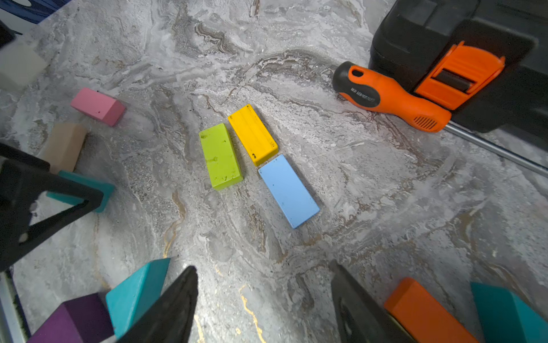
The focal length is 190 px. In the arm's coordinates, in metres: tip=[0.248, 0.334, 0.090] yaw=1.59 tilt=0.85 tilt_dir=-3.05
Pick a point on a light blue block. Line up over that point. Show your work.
Light blue block: at (295, 201)
Where the gripper would land: (273, 265)
Error right in the image: about 0.021 m
Error up in the image: about 0.049 m
Image right, in the arm's axes = (cos(yaw), sin(yaw)) = (cos(1.59), sin(1.59)) = (-0.019, 1.000)
Image up, in the arm's axes = (-sin(yaw), cos(yaw)) = (-1.000, -0.019)
Move = error right * image right + error up * image up = 0.021 * (-0.019, 1.000) + 0.049 * (-1.000, -0.019) = (-0.049, 0.020) m
New position = tip + move = (0.248, 0.334) + (-0.049, 0.020) = (0.199, 0.354) m
Length of the move = sqrt((-0.049)^2 + 0.020^2) = 0.053 m
Already lined up (within 0.02 m)? 0.053 >= 0.02, so no
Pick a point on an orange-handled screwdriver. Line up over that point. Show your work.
Orange-handled screwdriver: at (370, 89)
Where the gripper would land: (273, 265)
Error right in the image: about 0.095 m
Error up in the image: about 0.146 m
Image right, in the arm's axes = (cos(yaw), sin(yaw)) = (cos(1.59), sin(1.59)) = (-0.019, 1.000)
Image up, in the arm's axes = (-sin(yaw), cos(yaw)) = (-1.000, -0.019)
Move = error right * image right + error up * image up = 0.095 * (-0.019, 1.000) + 0.146 * (-1.000, -0.019) = (-0.148, 0.092) m
New position = tip + move = (0.248, 0.334) + (-0.148, 0.092) = (0.100, 0.426) m
Length of the move = sqrt((-0.148)^2 + 0.092^2) = 0.174 m
Already lined up (within 0.02 m)? 0.174 >= 0.02, so no
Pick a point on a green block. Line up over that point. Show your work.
Green block: at (223, 168)
Where the gripper would land: (273, 265)
Error right in the image: about -0.048 m
Error up in the image: about 0.080 m
Image right, in the arm's axes = (cos(yaw), sin(yaw)) = (cos(1.59), sin(1.59)) = (-0.019, 1.000)
Image up, in the arm's axes = (-sin(yaw), cos(yaw)) = (-1.000, -0.019)
Move = error right * image right + error up * image up = -0.048 * (-0.019, 1.000) + 0.080 * (-1.000, -0.019) = (-0.079, -0.050) m
New position = tip + move = (0.248, 0.334) + (-0.079, -0.050) = (0.169, 0.284) m
Length of the move = sqrt((-0.079)^2 + (-0.050)^2) = 0.093 m
Already lined up (within 0.02 m)? 0.093 >= 0.02, so no
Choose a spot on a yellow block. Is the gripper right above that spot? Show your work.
Yellow block: at (259, 144)
Where the gripper would land: (273, 265)
Error right in the image: about -0.013 m
Error up in the image: about 0.104 m
Image right, in the arm's axes = (cos(yaw), sin(yaw)) = (cos(1.59), sin(1.59)) = (-0.019, 1.000)
Image up, in the arm's axes = (-sin(yaw), cos(yaw)) = (-1.000, -0.019)
Move = error right * image right + error up * image up = -0.013 * (-0.019, 1.000) + 0.104 * (-1.000, -0.019) = (-0.104, -0.015) m
New position = tip + move = (0.248, 0.334) + (-0.104, -0.015) = (0.144, 0.319) m
Length of the move = sqrt((-0.104)^2 + (-0.015)^2) = 0.105 m
Lined up (within 0.02 m)? 0.105 >= 0.02, so no
